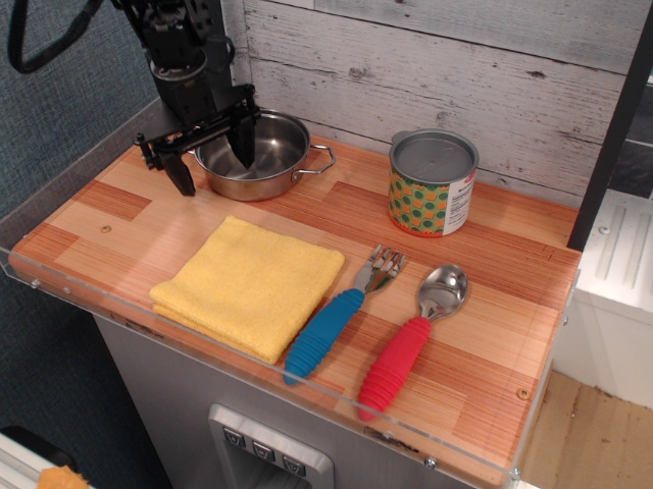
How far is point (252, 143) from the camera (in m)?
0.51
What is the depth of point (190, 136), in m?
0.49
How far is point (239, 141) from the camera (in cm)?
50.3
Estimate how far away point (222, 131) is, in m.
0.49
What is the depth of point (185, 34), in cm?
41.3
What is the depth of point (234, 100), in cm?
48.0
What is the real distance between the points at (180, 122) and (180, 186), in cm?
5.4
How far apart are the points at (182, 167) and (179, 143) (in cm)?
1.9
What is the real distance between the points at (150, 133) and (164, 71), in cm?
5.2
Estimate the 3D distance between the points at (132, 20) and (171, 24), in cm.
2.6
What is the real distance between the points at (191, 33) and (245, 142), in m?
0.10
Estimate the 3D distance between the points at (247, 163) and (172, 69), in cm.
11.0
